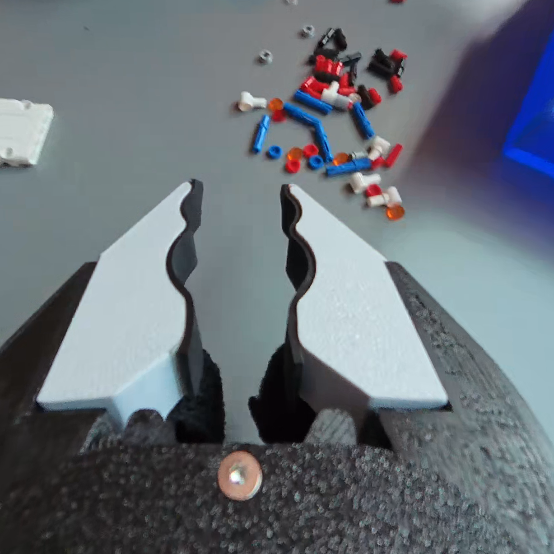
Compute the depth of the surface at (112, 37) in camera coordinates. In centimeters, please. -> ~20.9 centimeters
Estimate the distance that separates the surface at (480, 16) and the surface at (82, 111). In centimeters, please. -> ~27.4 centimeters
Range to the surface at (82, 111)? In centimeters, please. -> ~19.3 centimeters
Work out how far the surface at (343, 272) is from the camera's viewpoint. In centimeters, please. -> ~9.3 centimeters
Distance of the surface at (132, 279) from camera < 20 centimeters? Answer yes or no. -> yes
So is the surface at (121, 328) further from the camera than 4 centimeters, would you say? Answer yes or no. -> yes
